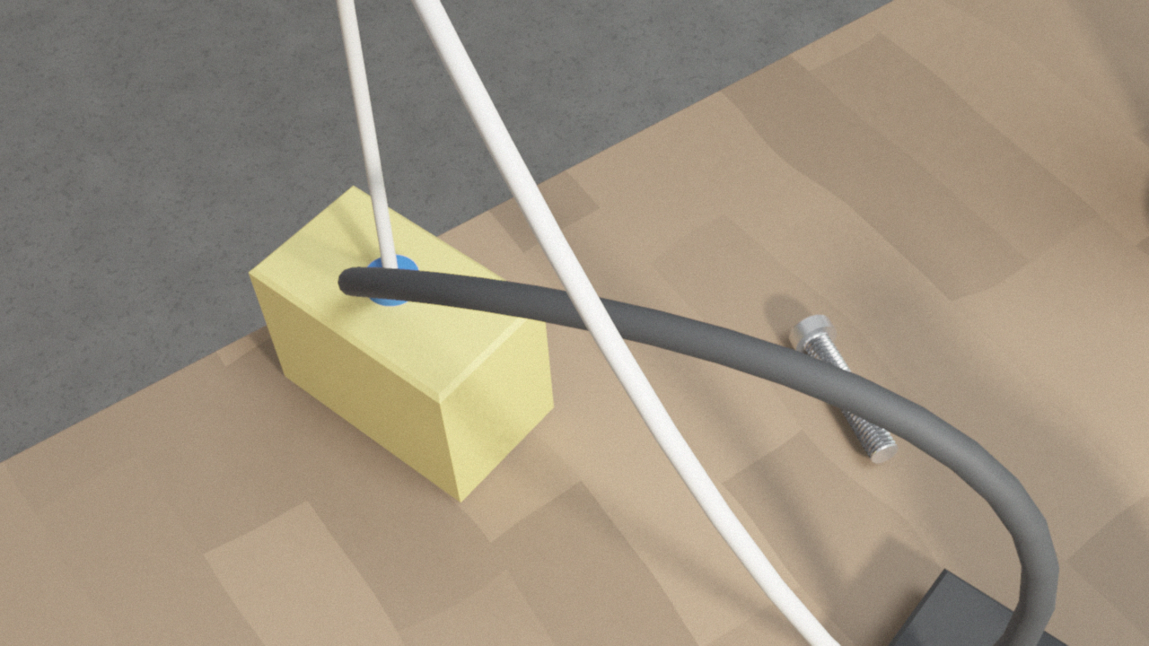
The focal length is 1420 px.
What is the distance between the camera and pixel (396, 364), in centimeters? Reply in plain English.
Around 50.9 centimeters.
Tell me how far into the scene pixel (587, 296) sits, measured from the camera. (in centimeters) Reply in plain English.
31.0 centimeters from the camera.
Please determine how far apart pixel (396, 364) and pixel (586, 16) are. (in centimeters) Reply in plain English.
Approximately 163.2 centimeters.
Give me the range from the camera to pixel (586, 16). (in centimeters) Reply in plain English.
It's roughly 207.1 centimeters from the lens.
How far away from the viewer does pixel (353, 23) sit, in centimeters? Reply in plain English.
45.8 centimeters or so.
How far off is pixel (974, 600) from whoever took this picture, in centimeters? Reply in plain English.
It's about 49.3 centimeters away.
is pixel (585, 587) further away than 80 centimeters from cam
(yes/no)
No
